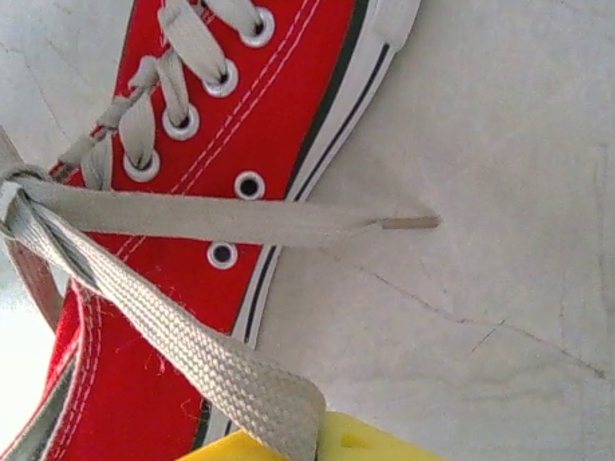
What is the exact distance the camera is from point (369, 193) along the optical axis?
0.163m

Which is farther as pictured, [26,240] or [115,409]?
[115,409]

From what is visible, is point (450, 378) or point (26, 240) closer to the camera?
point (26, 240)

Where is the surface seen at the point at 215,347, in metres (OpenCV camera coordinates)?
(-0.014, 0.018, 0.078)

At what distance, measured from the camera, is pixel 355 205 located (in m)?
0.165

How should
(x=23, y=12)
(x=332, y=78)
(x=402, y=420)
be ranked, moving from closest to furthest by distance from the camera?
(x=332, y=78) < (x=402, y=420) < (x=23, y=12)

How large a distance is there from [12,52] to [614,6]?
0.810 feet

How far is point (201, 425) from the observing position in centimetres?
15.5

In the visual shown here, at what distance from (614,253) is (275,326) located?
10.3cm

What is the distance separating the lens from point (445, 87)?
152 mm

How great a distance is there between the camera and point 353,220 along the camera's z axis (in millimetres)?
159

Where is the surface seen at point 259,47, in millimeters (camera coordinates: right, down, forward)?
(-12, -47, 136)

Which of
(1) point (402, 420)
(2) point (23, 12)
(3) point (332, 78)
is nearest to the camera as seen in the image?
(3) point (332, 78)

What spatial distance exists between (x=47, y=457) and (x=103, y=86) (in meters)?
0.146

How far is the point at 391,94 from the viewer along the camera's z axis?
16.0 centimetres

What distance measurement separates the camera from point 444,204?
0.500 ft

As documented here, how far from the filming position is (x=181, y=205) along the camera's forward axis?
0.129 m

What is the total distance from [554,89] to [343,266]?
7.7 centimetres

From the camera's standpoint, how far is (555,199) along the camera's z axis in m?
0.139

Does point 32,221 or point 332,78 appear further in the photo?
point 332,78

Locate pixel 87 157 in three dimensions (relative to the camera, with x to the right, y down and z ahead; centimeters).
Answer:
(-5.5, -1.8, 13.0)

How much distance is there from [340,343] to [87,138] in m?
0.095

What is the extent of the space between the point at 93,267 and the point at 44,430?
0.075 m
